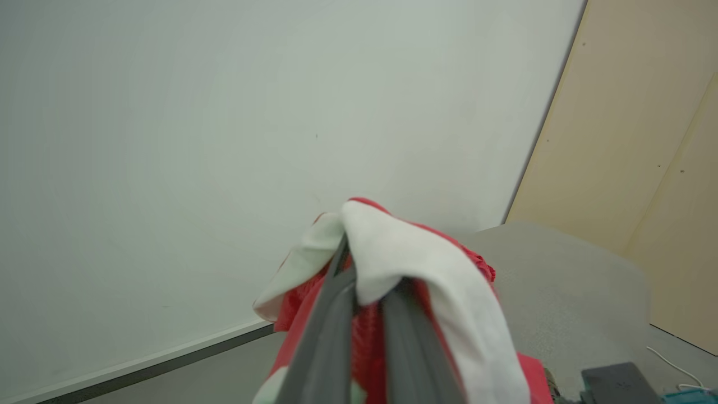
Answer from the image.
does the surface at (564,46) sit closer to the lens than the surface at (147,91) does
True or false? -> False
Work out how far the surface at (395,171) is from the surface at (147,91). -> 658 mm
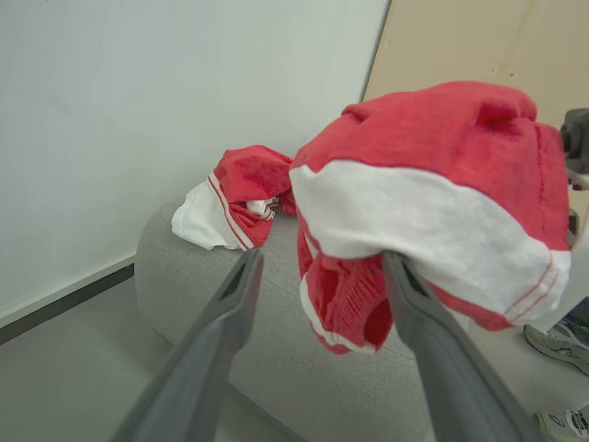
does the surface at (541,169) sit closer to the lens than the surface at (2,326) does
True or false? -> True
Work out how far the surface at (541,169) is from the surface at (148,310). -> 594 mm
